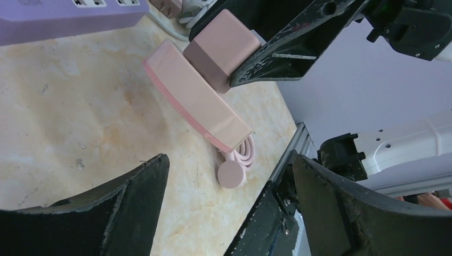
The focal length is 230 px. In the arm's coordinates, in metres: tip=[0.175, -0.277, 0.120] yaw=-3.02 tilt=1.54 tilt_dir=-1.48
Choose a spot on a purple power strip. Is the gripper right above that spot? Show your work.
Purple power strip: pixel (35, 20)
Going straight down, the gripper lands at: (133, 197)
Gap right in the picture ≈ -0.125 m
Gap up in the picture ≈ 0.083 m
Picture right, in the arm's axes = (cos(yaw), sin(yaw)) = (cos(-3.02), sin(-3.02)) = (-0.993, -0.121)
Picture up, in the arm's axes = (-sin(yaw), cos(yaw)) = (0.121, -0.993)
Move = gap right · picture right + gap up · picture up = -0.125 · (-0.993, -0.121) + 0.083 · (0.121, -0.993) = (0.134, -0.067) m
Goal = tip + move = (0.175, -0.277) + (0.134, -0.067) = (0.309, -0.344) m
Length of the move = √(0.134² + (-0.067)²) = 0.150 m
Lined up (within 0.02 m)? 0.150 ≥ 0.02, so no
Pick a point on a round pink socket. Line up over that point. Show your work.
Round pink socket: pixel (231, 174)
Going straight down, the gripper lands at: (133, 197)
Gap right in the picture ≈ 0.123 m
Gap up in the picture ≈ 0.066 m
Picture right, in the arm's axes = (cos(yaw), sin(yaw)) = (cos(-3.02), sin(-3.02)) = (-0.993, -0.121)
Picture up, in the arm's axes = (-sin(yaw), cos(yaw)) = (0.121, -0.993)
Move = gap right · picture right + gap up · picture up = 0.123 · (-0.993, -0.121) + 0.066 · (0.121, -0.993) = (-0.114, -0.080) m
Goal = tip + move = (0.175, -0.277) + (-0.114, -0.080) = (0.061, -0.357) m
Length of the move = √((-0.114)² + (-0.080)²) = 0.139 m
Lined up before moving (within 0.02 m)? 0.139 ≥ 0.02, so no
